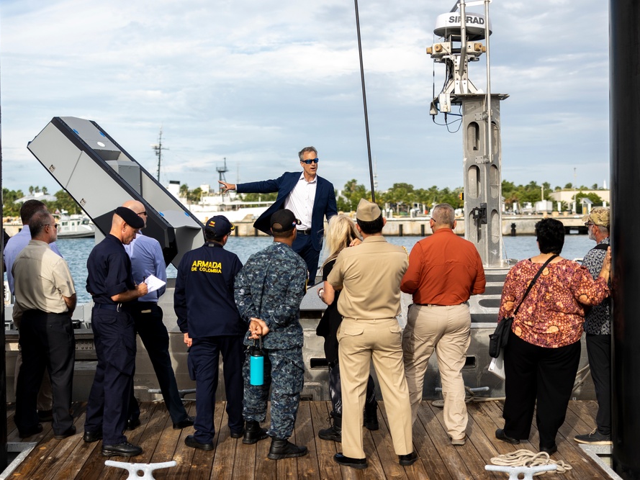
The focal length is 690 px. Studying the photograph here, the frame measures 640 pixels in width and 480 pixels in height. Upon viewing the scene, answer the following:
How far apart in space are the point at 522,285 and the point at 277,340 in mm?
1659

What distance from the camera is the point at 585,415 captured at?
18.2 feet

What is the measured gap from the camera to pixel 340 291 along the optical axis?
4.77 m

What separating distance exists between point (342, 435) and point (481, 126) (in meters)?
10.1

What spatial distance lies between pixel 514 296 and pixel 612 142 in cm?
117

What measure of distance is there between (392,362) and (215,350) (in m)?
1.24

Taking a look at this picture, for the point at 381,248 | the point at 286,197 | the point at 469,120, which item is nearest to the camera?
the point at 381,248

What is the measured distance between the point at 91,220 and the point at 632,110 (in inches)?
222

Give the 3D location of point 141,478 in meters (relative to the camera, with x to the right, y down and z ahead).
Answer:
(-1.04, 1.38, 3.98)

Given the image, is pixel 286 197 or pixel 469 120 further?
pixel 469 120

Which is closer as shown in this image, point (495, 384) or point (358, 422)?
point (358, 422)

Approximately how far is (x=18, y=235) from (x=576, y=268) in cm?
438

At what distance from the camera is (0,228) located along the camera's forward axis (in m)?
4.25

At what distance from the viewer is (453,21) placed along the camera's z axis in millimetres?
14330

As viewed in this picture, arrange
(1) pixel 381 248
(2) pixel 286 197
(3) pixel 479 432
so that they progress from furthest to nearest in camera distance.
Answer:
(2) pixel 286 197 → (3) pixel 479 432 → (1) pixel 381 248

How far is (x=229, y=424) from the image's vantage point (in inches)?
196

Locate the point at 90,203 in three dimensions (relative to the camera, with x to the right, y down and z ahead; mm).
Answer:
(-2506, -401, 7476)

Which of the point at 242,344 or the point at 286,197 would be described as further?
the point at 286,197

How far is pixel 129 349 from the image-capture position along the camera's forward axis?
15.4 ft

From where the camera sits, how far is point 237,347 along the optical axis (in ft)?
15.7

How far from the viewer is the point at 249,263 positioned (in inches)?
176

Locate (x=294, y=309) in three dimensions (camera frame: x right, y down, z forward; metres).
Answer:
(-0.17, 0.45, 4.47)

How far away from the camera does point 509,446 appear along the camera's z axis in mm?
4796
